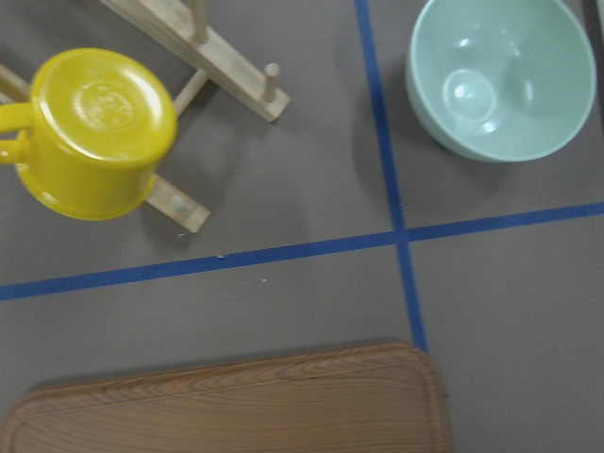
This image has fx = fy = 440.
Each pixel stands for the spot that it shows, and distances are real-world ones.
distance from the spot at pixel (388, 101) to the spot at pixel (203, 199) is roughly 0.160 m
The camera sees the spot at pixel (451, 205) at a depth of 0.339 m.
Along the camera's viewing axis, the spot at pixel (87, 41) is 0.312 m out.
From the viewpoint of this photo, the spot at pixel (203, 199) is 0.315 m away.
